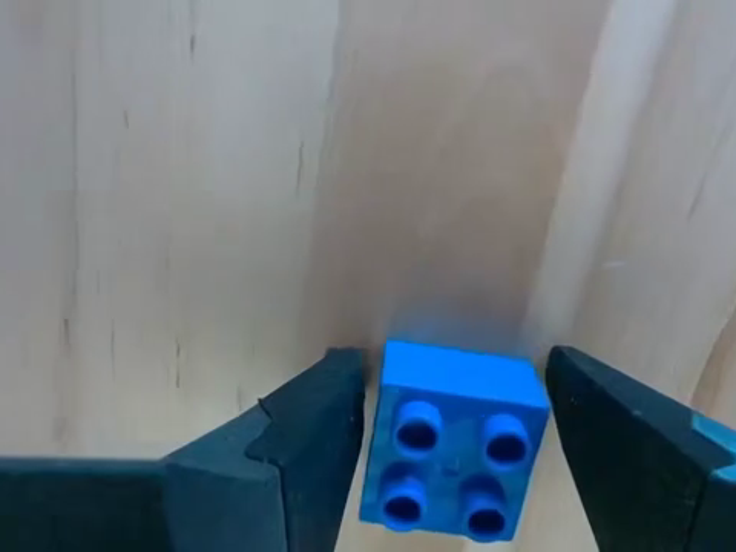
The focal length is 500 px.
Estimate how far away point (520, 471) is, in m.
0.09
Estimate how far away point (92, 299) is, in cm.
9.5
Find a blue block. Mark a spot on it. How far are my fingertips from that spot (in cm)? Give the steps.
Where the fingertips would meet: at (461, 367), depth ≈ 11.0 cm
Blue block: at (454, 439), depth ≈ 8.5 cm
Ahead = object depth - fingertip depth = 8.5 - 11.0 = -2.5 cm
Right of the fingertips ≈ -0.3 cm
Down from the fingertips ≈ 0.8 cm
Distance = √(ahead² + right² + down²) = √((-2.5)² + (-0.3)² + 0.8²) = 2.6 cm
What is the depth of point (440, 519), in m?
0.09
